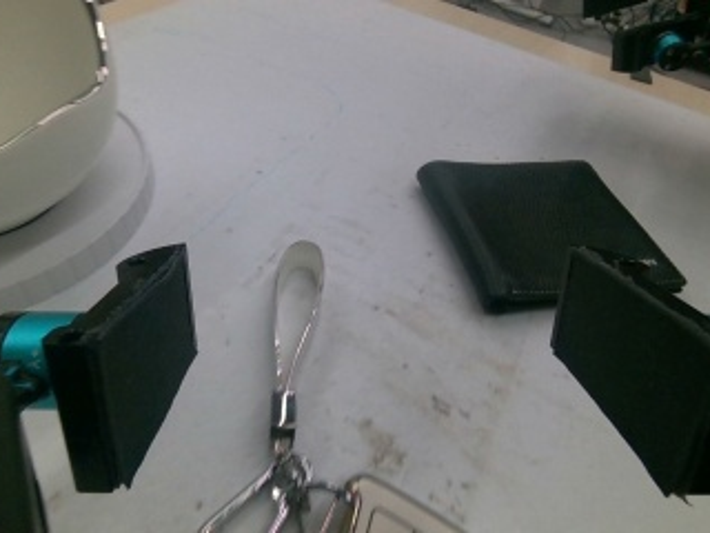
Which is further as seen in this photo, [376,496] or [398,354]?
[398,354]

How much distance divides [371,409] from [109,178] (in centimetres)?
16.5

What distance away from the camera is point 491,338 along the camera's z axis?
0.220m

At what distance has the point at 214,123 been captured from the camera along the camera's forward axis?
296 mm

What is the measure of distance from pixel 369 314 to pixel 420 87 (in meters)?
0.227

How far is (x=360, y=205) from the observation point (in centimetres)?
26.7

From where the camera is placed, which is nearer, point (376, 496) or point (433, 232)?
point (376, 496)

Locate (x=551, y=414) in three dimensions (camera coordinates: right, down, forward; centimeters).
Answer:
(8.0, 6.0, 19.9)

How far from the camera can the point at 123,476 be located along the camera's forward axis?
0.220 feet

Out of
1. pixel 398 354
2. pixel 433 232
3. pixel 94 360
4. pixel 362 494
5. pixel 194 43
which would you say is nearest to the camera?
pixel 94 360

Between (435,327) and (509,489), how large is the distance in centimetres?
7.1

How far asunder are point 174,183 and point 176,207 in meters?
0.020

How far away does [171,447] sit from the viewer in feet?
0.537

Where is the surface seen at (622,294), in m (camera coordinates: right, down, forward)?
(0.044, 0.005, 0.081)

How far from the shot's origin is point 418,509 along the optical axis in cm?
14.9

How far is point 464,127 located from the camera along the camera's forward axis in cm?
34.2

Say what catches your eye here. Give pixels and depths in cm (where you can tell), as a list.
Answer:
- key fob (382, 514)
- strap (298, 305): 21.4 cm

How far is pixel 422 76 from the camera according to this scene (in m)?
0.385
